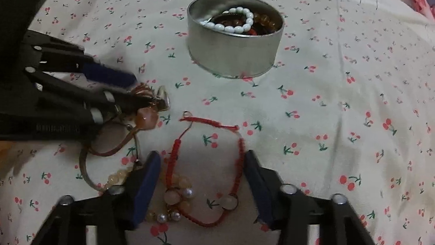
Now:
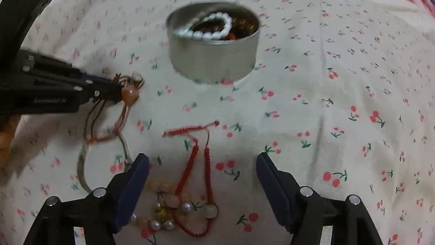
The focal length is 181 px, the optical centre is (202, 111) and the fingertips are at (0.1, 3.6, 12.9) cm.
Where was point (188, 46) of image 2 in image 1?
[208, 37]
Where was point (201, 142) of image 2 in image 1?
[220, 139]
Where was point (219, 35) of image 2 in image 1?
[242, 29]
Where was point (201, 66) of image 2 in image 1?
[222, 59]
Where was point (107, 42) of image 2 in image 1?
[121, 29]
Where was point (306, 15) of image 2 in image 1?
[324, 18]
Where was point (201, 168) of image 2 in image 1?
[219, 164]
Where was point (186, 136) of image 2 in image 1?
[205, 131]
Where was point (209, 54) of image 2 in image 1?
[229, 47]
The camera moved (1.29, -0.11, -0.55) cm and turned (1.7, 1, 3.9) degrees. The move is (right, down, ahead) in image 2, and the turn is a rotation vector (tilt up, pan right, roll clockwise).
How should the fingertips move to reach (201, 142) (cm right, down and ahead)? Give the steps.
Same point in image 1: (220, 139)
Lens distortion: small
Without the rotation = (220, 139) rotated by (-1.7, -1, -3.9) degrees = (219, 143)
Shift in x = 219 - 201 = 18 px
Pixels from centre = 219 - 202 = 17 px
Depth = (focal length * move right - pixels from centre * move ahead) / shift = (181 * 1.29 - 17 * (-0.55)) / 18 = (233.49 - (-9.35)) / 18 = 242.84 / 18 = 13.5 cm
Right of the camera = (x - centre x) * depth / focal length = (201 - 202) * 13.5 / 181 = -0.1 cm
Down from the camera = (y - centre y) * depth / focal length = (142 - 111) * 13.5 / 181 = 2.3 cm
Offset = (right, down, depth) - fingertips = (-0.1, 2.3, 13.5) - (0.1, 3.6, 12.9) = (-0.2, -1.3, 0.6) cm
Would closing now pinch that exact spot? maybe
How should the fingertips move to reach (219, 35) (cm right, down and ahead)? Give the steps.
Same point in image 1: (242, 29)
Lens distortion: too large to triangulate
Depth ~ 17.2 cm
Right of the camera ~ 1.8 cm
Down from the camera ~ -7.7 cm
Offset = (right, down, depth) - fingertips = (1.8, -7.7, 17.2) - (0.1, 3.6, 12.9) = (1.7, -11.3, 4.3) cm
Would closing now pinch that exact spot? no
